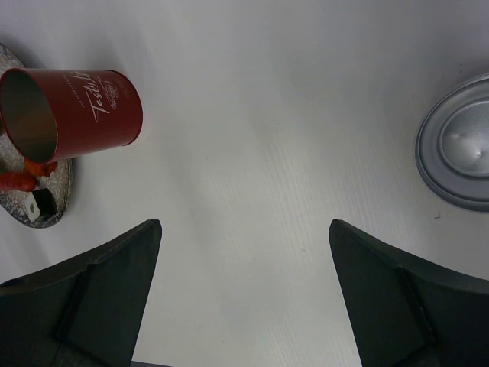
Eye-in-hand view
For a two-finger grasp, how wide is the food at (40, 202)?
About 4.3 centimeters
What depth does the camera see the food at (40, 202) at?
About 42.9 centimeters
